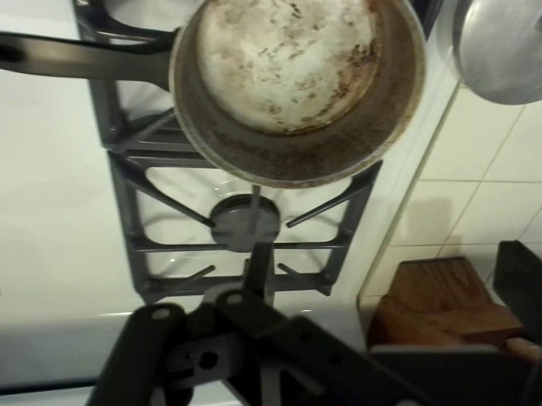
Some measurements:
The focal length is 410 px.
Of the spot at pixel <477, 208> and the spot at pixel <384, 327>, which has the smaller depth?
spot at pixel <477, 208>
Which is more close to camera, the spot at pixel <410, 378> or the spot at pixel <83, 87>?
spot at pixel <410, 378>
So is the spot at pixel <457, 248> further from the camera than 40 cm, would you say?
yep
